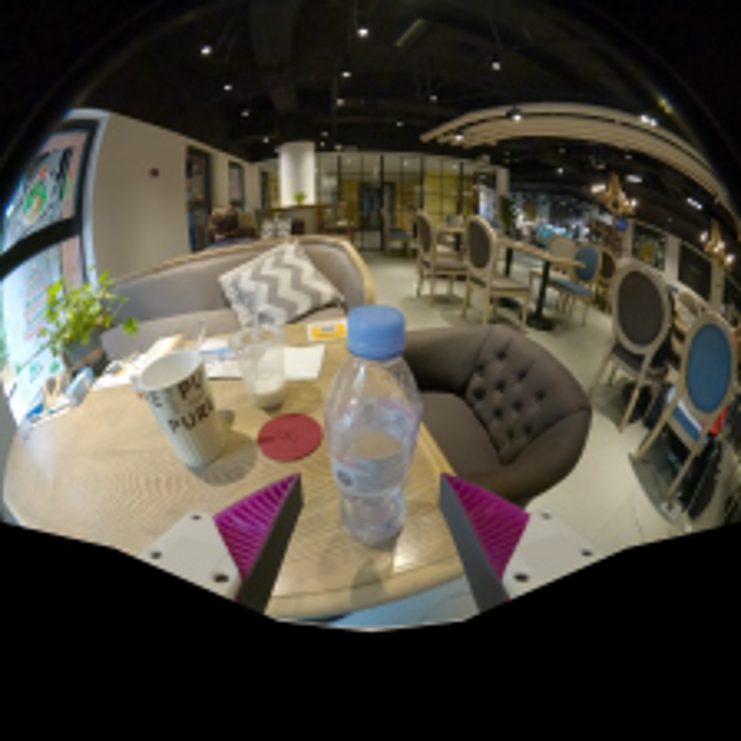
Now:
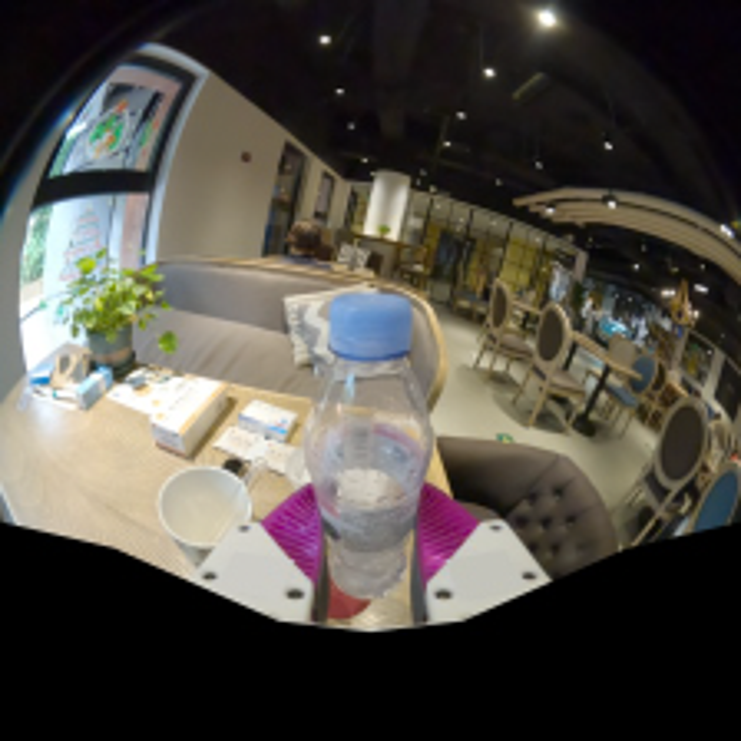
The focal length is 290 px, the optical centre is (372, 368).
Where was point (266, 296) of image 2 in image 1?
[202, 282]
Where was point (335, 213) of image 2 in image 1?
[250, 196]
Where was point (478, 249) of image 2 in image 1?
[398, 192]
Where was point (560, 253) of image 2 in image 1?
[480, 174]
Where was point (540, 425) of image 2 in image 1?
hidden
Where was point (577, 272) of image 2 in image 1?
[500, 188]
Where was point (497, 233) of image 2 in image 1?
[411, 171]
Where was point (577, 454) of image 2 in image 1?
hidden
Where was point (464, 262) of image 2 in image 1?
[388, 207]
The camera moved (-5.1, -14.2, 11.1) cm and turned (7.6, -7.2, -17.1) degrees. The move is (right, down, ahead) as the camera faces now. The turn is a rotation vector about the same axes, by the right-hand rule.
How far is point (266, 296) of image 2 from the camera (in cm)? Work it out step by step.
In image 1: (202, 282)
Lens distortion: too large to triangulate
Depth ~ 139.7 cm
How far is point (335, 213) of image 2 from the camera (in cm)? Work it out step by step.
In image 1: (250, 196)
Lens distortion: too large to triangulate
Depth ~ 562.1 cm
